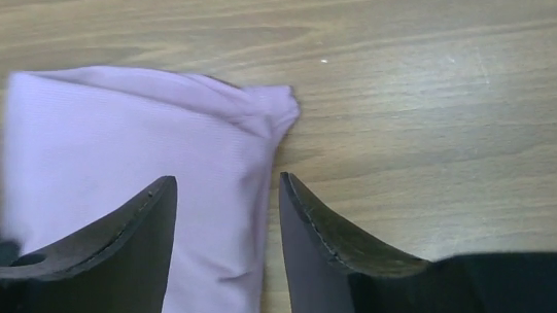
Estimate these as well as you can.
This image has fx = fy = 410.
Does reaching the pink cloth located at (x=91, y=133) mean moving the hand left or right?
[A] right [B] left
B
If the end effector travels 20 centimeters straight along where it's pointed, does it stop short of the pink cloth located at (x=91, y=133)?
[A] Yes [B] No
B
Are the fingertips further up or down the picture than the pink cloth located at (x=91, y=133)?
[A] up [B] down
B
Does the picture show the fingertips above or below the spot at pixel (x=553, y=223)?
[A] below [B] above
B
